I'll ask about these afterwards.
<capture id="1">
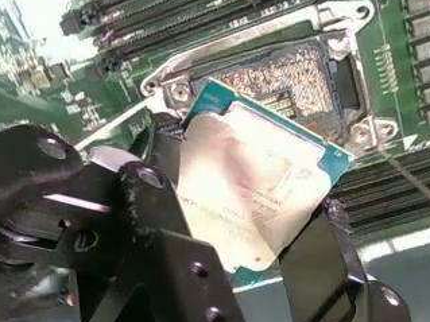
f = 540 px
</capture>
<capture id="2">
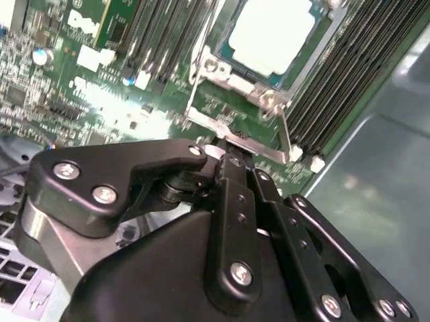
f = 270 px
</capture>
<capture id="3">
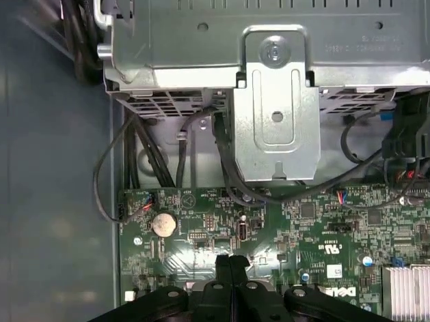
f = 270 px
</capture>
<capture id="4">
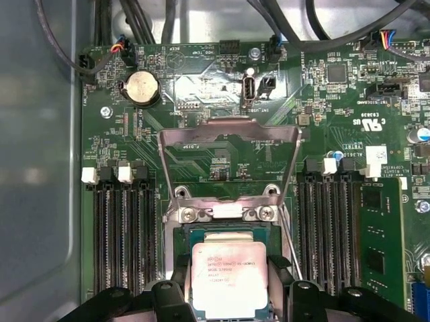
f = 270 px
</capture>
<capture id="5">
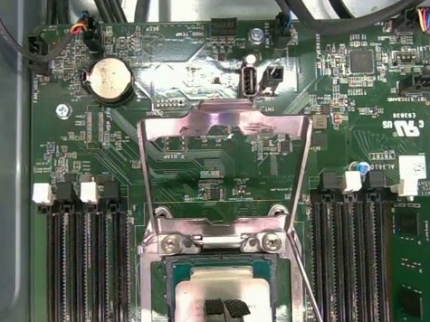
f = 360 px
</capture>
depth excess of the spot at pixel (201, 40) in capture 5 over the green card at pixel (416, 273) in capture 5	3.0 centimeters
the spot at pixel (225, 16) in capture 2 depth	16.2 centimeters
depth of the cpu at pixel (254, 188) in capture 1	14.5 centimeters
